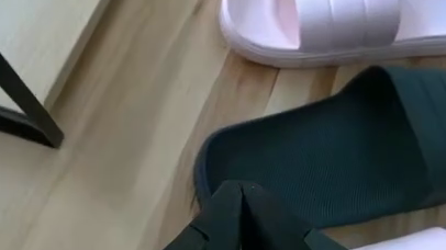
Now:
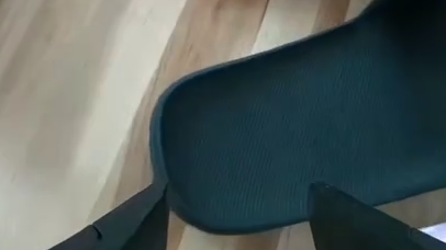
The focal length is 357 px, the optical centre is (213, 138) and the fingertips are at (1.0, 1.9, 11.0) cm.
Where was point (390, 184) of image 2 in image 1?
[359, 209]
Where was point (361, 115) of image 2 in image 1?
[341, 161]
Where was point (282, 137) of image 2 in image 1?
[287, 173]
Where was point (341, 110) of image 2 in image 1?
[327, 156]
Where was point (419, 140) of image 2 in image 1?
[380, 178]
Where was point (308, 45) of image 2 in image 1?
[304, 111]
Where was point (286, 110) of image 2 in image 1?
[289, 154]
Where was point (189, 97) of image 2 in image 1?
[223, 142]
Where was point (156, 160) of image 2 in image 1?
[201, 184]
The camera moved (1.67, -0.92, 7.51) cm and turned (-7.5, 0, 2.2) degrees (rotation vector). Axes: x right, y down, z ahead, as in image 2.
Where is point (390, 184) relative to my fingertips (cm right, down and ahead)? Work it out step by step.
In image 1: (359, 209)
Lens distortion: small
Without the rotation = (359, 209) rotated by (7.5, 0, -2.2) degrees = (358, 156)
Disparity in x = 358 − 390 = -32 px
Pixels from centre = 358 − 213 = 145 px
Depth = (focal length × move right − pixels from centre × move ahead) ÷ disparity = (357 × 1.67 − 145 × 7.51) ÷ (-32) = (596.19 − 1088.95) ÷ (-32) = -492.76 ÷ (-32) = 15.4 cm
Right of the camera = (x − centre x) × depth ÷ focal length = (390 − 213) × 15.4 ÷ 357 = 7.6 cm
Down from the camera = (y − centre y) × depth ÷ focal length = (184 − 138) × 15.4 ÷ 357 = 2.0 cm
From the fingertips = (right, down, depth) − fingertips = (7.6, 2.0, 15.4) − (1.0, 1.9, 11.0) = (6.6, 0.1, 4.4) cm
Is that point where the fingertips would close? no
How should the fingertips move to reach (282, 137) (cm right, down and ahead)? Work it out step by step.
In image 1: (287, 173)
Lens distortion: small
Without the rotation = (287, 173) rotated by (7.5, 0, -2.2) degrees = (287, 123)
Disparity in y = 123 − 137 = -14 px
Pixels from centre = 123 − 138 = -15 px
Depth = (focal length × move down − pixels from centre × move ahead) ÷ disparity = (357 × (-0.92) − (-15) × 7.51) ÷ (-14) = (-328.44 − (-112.65)) ÷ (-14) = -215.79 ÷ (-14) = 15.4 cm
Right of the camera = (x − centre x) × depth ÷ focal length = (282 − 213) × 15.4 ÷ 357 = 3.0 cm
Down from the camera = (y − centre y) × depth ÷ focal length = (137 − 138) × 15.4 ÷ 357 = 0.0 cm
From the fingertips = (right, down, depth) − fingertips = (3.0, 0.0, 15.4) − (1.0, 1.9, 11.0) = (2.0, -1.9, 4.4) cm
Is that point where the fingertips would close? no
